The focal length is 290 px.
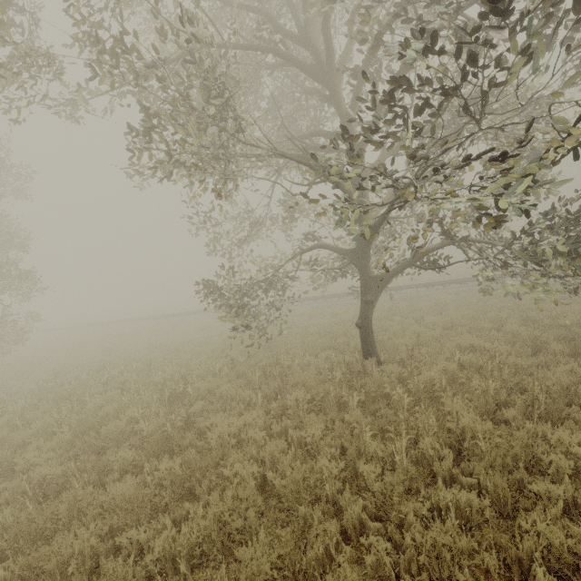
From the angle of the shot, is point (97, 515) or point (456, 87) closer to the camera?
point (456, 87)

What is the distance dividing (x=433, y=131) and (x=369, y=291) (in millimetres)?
4858

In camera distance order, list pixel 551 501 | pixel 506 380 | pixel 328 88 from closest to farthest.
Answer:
pixel 551 501
pixel 506 380
pixel 328 88

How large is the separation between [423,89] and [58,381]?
1519cm

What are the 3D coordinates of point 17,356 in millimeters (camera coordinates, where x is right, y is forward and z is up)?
(-19089, 20328, -4606)

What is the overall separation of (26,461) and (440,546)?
7.99m

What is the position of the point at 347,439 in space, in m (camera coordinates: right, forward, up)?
(0.99, 5.09, -2.62)

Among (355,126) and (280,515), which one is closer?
(280,515)

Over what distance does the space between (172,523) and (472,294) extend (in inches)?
703

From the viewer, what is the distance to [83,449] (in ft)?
21.9

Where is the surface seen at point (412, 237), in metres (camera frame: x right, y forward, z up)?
(1.71, 4.07, 0.74)

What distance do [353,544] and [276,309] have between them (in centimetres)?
898

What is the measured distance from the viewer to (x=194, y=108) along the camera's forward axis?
5.52 m

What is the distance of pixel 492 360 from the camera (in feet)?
23.6

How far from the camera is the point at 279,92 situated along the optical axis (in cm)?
1192

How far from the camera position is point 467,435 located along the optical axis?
4.79 metres

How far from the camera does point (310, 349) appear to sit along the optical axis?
36.4 ft

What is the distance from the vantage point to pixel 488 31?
279 cm

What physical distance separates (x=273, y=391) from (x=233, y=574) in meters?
4.64

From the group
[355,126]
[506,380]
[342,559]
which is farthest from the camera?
[355,126]

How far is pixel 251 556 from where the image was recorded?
328cm

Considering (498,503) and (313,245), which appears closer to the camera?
(498,503)

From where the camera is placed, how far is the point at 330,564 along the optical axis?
135 inches
